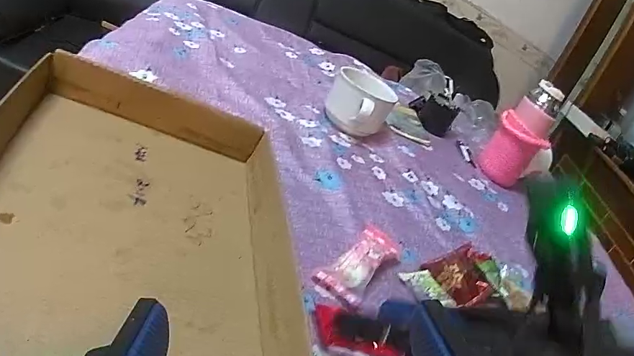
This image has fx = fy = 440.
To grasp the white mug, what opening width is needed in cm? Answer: about 7.7 centimeters
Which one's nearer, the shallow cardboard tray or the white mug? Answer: the shallow cardboard tray
